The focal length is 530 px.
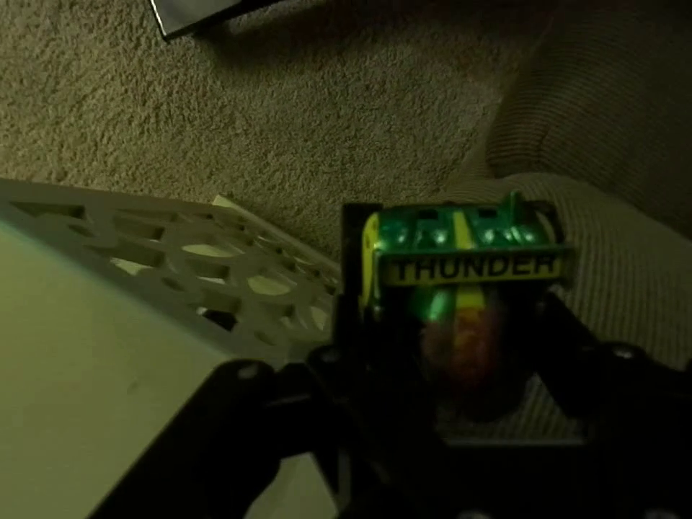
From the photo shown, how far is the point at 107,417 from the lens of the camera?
7.66 inches

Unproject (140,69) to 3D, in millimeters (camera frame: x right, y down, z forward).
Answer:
(-351, -326, 911)

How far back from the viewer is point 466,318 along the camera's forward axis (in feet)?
0.46

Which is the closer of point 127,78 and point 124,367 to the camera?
point 124,367

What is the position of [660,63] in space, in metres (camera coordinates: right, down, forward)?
(0.297, -0.185, 0.498)

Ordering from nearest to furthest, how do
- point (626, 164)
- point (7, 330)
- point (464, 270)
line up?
1. point (464, 270)
2. point (7, 330)
3. point (626, 164)

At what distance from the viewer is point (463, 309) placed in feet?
0.46

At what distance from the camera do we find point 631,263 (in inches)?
12.82

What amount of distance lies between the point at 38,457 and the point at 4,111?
3.064 ft

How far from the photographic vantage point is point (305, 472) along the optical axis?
19.6 cm

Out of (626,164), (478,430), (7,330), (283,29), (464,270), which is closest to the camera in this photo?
(464,270)

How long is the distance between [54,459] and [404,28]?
0.87m

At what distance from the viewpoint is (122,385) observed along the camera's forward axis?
19.4 centimetres

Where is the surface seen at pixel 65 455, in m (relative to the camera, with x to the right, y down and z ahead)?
(-0.103, 0.072, 0.196)

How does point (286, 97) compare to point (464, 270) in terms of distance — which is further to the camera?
point (286, 97)

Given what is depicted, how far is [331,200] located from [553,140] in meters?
0.47

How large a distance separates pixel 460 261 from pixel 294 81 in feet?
2.75

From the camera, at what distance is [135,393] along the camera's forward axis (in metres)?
0.19

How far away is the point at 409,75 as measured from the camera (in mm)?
907

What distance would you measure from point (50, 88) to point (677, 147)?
945 millimetres

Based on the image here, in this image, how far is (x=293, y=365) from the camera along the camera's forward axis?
0.13 metres

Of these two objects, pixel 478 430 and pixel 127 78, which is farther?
pixel 127 78

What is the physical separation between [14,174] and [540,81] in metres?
0.88
